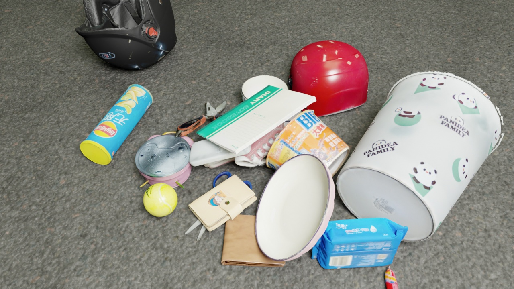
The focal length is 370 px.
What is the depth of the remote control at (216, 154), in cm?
74.1
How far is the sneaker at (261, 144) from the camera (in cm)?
78.7
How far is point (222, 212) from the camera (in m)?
0.711
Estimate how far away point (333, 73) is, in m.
0.881
